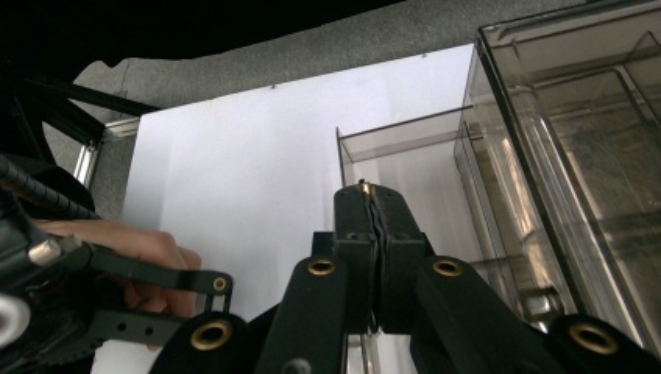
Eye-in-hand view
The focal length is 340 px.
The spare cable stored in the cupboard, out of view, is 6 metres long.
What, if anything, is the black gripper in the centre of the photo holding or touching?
The gripper's jaws appear to be closed around a very small gold and dark object, which is only just visible at their tip.

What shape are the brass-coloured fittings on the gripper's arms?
The brass-coloured fittings are round and ring-shaped.

What's the z-distance of the spot at pixel [248, 42] from the camera?
Its depth is about 115.6 cm.

is the camera less than 200 cm away from the spot at pixel [424, 39]
(yes/no)
yes

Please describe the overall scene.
A black robotic gripper with brass-coloured fittings is seen above a white surface. Clear plastic containers stand on the right, while a person's hand and further black mechanical parts are visible on the left. Grey textured material and a dark area lie beyond the white surface.

The drawer at [406, 131] vs the spot at pixel [423, 201], which is nearer the lens?
The closer one is the drawer at [406, 131].

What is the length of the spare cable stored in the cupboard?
6 metres

i need the depth for the spot at pixel [80, 47]
Roughly 110.5 cm from the viewpoint.

